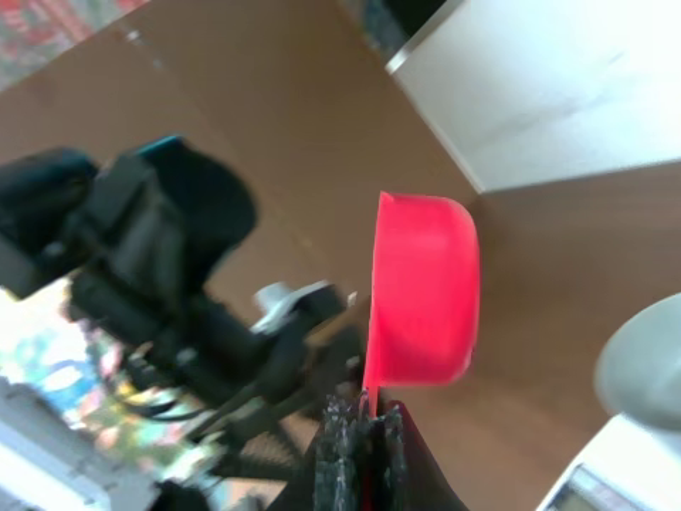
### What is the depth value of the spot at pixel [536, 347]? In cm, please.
approx. 49.6 cm

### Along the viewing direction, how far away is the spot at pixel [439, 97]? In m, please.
approx. 0.996 m

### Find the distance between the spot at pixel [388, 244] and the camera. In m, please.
approx. 0.098 m

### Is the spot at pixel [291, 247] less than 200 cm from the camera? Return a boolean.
true

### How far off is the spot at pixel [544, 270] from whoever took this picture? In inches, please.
approx. 24.2 in

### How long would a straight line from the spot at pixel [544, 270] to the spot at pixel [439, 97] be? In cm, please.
approx. 53.4 cm

